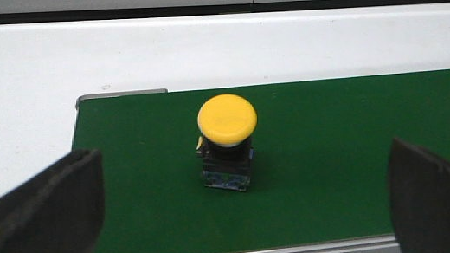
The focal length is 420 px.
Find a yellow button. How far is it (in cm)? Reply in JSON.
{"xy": [227, 118], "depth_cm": 26.9}
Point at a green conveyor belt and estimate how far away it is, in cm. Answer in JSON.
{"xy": [324, 132], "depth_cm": 35.4}
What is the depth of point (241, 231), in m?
0.296
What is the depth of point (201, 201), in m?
0.310
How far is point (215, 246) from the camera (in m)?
0.288
